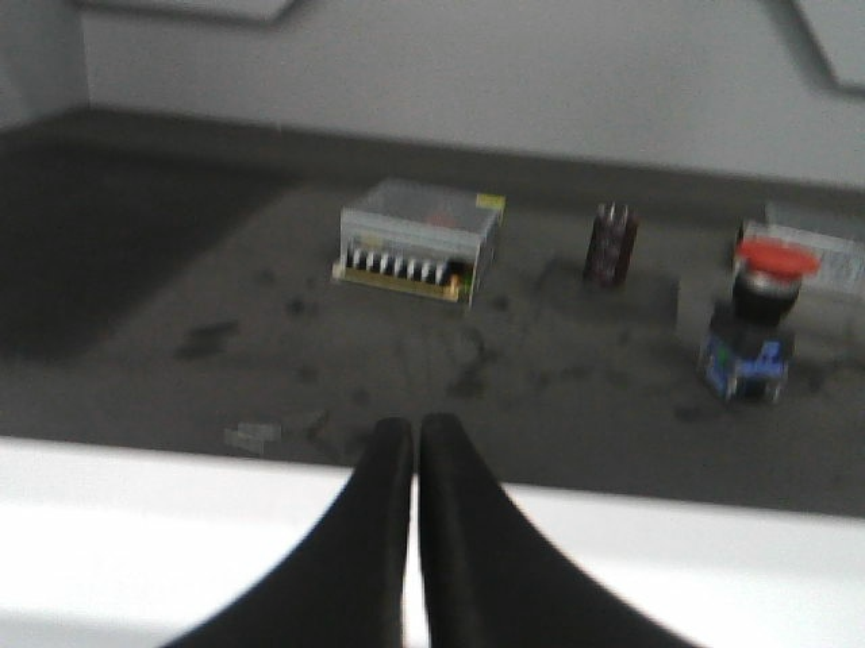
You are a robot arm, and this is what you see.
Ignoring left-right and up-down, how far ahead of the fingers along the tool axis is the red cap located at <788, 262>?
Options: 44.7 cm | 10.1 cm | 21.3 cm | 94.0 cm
21.3 cm
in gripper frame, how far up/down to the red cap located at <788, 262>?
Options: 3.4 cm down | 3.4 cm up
3.4 cm down
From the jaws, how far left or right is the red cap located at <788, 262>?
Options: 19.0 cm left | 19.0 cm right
19.0 cm right
